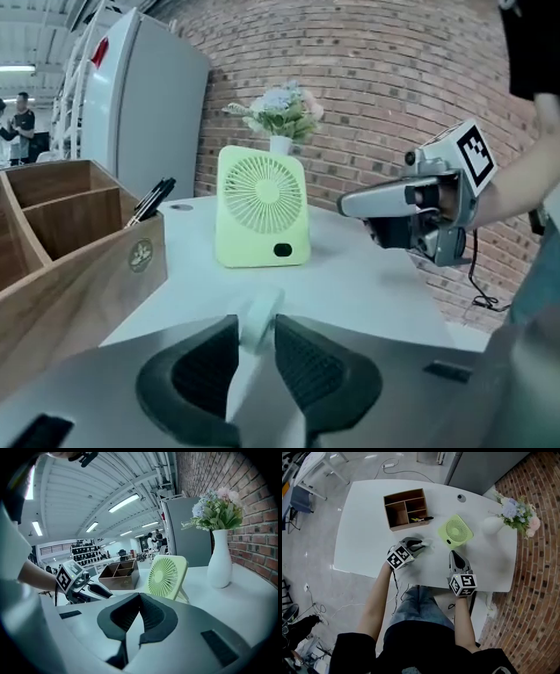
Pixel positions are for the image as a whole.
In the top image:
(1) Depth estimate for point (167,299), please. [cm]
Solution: 13.1 cm
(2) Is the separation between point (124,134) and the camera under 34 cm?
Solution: no
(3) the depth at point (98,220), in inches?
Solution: 4.1 in
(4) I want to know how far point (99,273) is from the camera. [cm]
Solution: 7.2 cm
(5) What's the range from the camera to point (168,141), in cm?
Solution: 74.0 cm
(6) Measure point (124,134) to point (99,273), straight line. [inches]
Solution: 31.6 in
